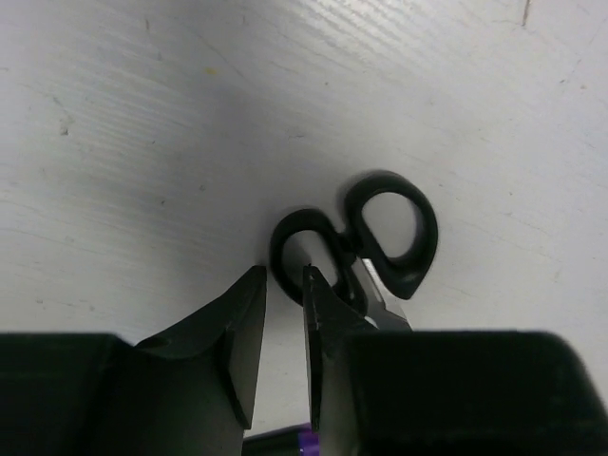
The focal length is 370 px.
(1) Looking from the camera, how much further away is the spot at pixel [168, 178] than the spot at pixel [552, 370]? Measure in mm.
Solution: 91
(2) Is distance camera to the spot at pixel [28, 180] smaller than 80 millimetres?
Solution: No
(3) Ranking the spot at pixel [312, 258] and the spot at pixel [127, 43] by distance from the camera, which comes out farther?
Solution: spot at pixel [312, 258]
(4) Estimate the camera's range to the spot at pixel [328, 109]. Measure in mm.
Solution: 117
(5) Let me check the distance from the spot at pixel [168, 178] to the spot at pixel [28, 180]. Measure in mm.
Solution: 43
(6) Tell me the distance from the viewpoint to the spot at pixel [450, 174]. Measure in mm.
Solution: 136
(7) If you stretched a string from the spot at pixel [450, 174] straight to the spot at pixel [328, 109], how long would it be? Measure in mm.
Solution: 53
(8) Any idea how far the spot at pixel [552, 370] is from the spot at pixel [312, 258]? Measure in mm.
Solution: 118
